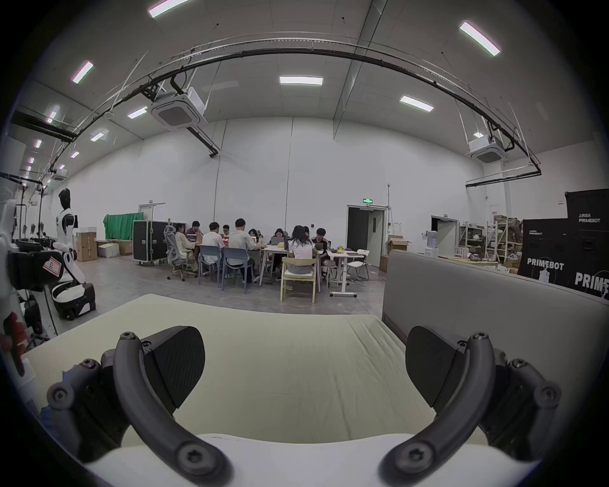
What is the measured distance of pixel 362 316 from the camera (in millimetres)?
1238

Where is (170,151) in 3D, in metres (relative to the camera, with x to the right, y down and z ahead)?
(-5.665, -3.912, 5.599)

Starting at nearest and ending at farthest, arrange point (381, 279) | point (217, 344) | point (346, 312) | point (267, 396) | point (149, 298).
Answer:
point (267, 396), point (217, 344), point (149, 298), point (346, 312), point (381, 279)

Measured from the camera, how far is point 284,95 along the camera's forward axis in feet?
14.808

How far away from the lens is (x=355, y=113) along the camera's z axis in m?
5.267

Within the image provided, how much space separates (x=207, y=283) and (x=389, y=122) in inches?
309.87

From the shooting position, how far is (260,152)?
5.799 metres

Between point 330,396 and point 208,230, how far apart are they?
6528 mm

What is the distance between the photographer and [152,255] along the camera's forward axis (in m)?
4.019

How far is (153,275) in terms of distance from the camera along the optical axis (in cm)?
330.9

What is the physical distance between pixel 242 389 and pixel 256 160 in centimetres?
650.8

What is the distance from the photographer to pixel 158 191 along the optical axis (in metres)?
5.697

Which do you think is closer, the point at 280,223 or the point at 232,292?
the point at 232,292

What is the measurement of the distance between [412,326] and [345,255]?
7.319ft

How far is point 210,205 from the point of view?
19.171ft

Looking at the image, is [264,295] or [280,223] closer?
[264,295]

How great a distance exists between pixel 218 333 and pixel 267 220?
526.8cm

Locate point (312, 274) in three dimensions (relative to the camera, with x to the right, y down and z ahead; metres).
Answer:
(0.134, 0.497, 2.887)

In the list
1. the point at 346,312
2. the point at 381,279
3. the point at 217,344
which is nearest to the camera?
the point at 217,344

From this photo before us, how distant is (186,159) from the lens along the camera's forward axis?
5.679 m

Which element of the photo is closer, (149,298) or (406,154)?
(149,298)

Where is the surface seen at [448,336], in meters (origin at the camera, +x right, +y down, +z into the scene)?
(0.586, 0.374, 0.513)

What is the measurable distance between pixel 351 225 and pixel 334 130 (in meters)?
3.657
